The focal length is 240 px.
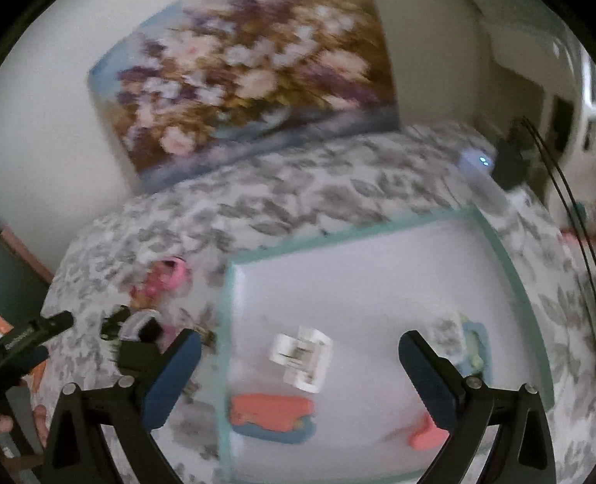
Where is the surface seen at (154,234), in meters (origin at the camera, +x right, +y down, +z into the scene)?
(-0.274, -0.020, 0.397)

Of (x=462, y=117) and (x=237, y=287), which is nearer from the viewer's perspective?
(x=237, y=287)

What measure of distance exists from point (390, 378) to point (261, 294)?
157 millimetres

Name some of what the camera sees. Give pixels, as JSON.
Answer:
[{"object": "teal-rimmed tray", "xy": [503, 251]}]

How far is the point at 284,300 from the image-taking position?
0.241 metres

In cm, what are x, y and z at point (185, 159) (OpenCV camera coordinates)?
(-24.4, -18.5, 46.0)

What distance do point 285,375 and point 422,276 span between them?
16.5cm

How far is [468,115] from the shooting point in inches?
16.07

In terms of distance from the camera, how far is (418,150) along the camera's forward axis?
1.154ft

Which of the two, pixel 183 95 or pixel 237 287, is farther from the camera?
pixel 183 95

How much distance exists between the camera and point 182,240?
1.163 ft

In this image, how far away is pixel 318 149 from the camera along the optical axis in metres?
0.416

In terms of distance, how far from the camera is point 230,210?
365 millimetres

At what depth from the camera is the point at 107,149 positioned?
473mm

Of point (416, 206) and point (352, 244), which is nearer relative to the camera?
point (352, 244)

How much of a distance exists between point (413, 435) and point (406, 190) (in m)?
0.288

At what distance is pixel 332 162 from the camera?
37.6 cm

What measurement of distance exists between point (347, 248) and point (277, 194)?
0.158 metres
